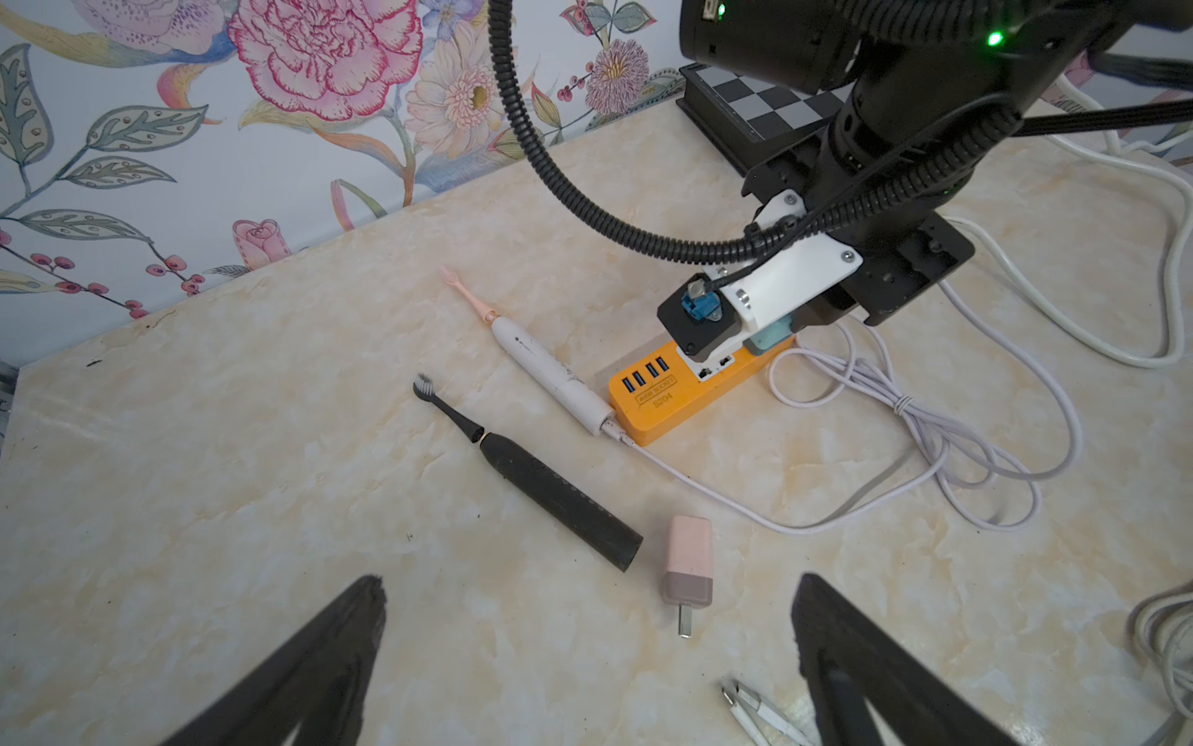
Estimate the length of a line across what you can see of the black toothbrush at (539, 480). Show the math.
Physical size ≈ 21.3 cm
Edge pixels: (415, 381), (634, 556)
Apparent size = √((634 - 415)² + (556 - 381)²) = 280 px
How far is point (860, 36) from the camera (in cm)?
13.9
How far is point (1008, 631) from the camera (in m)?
0.253
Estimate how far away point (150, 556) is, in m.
0.308
